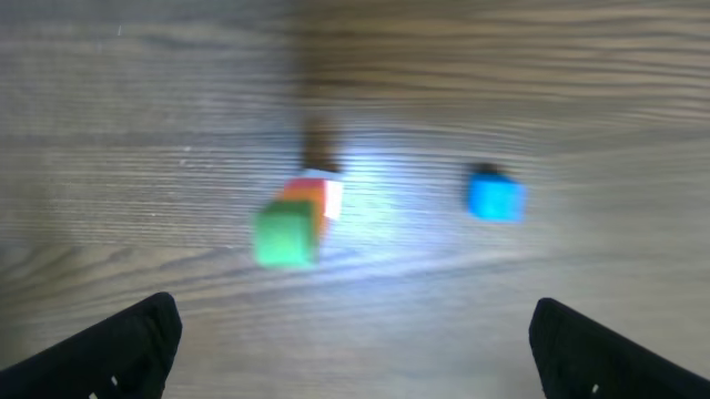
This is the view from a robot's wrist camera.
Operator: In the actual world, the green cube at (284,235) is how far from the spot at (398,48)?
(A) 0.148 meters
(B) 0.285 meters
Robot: (A)
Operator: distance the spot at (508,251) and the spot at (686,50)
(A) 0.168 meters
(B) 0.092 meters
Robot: (A)
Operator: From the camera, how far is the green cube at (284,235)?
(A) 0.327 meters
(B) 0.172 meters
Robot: (B)
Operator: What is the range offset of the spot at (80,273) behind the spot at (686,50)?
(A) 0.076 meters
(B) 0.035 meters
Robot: (A)
